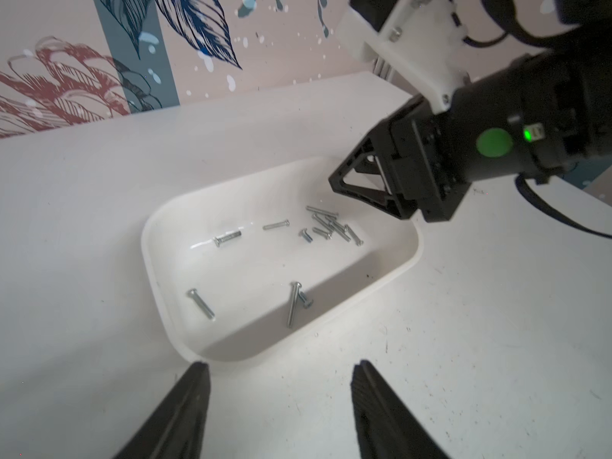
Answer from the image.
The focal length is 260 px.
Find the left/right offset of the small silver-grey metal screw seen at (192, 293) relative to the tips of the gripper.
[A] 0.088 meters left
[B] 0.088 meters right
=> [A]
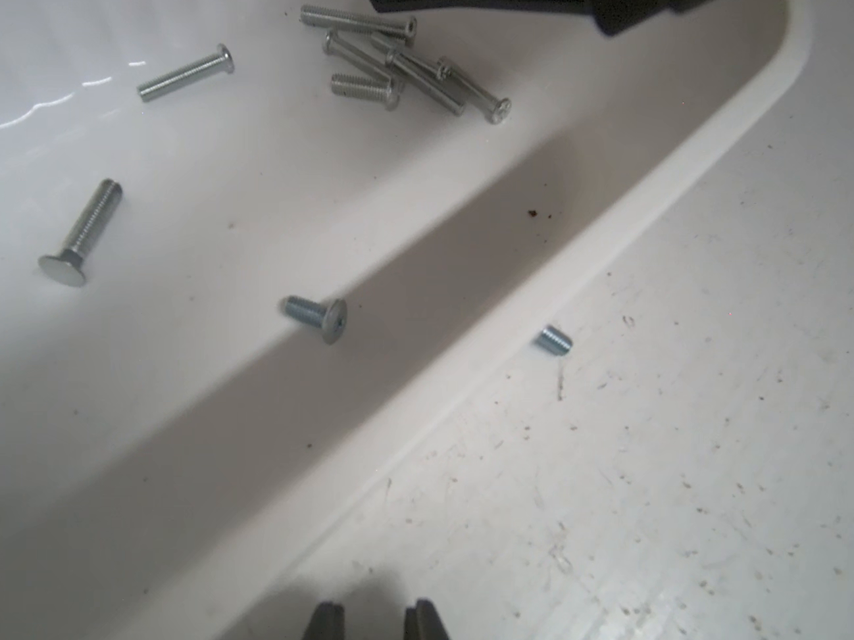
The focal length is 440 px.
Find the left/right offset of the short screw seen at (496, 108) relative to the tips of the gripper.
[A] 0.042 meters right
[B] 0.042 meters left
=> [A]
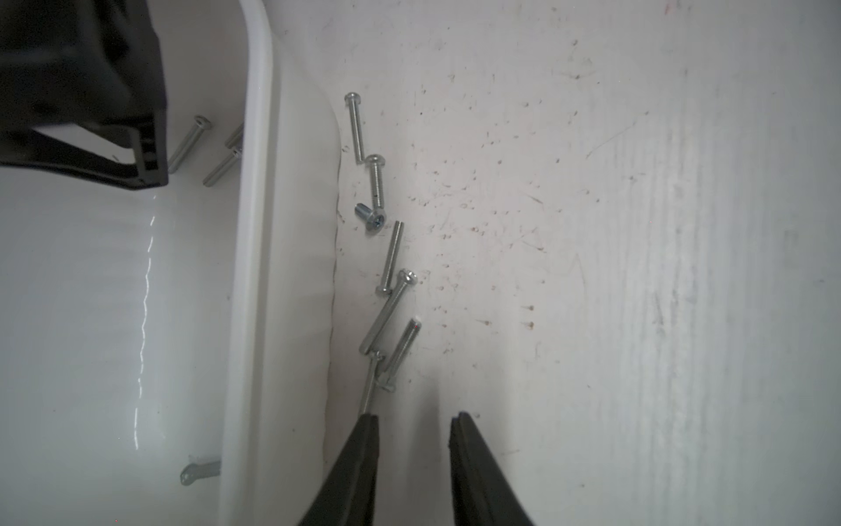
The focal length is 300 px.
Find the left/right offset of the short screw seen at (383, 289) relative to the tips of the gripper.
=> 0.015 meters left
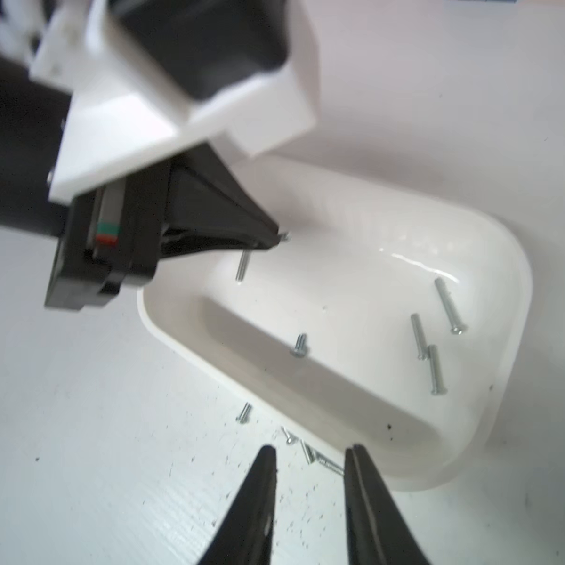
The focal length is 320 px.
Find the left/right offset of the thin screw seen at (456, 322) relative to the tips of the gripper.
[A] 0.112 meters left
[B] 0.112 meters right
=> [B]
